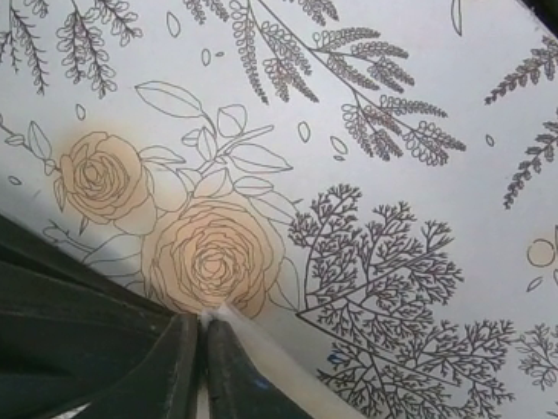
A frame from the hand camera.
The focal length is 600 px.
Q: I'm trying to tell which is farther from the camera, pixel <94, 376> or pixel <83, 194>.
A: Pixel <83, 194>.
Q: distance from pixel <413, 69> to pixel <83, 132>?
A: 9.5 centimeters.
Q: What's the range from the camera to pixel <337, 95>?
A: 17.0 centimeters.
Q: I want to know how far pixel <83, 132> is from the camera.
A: 17.5 centimeters.
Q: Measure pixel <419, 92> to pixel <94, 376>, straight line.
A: 11.6 centimeters.
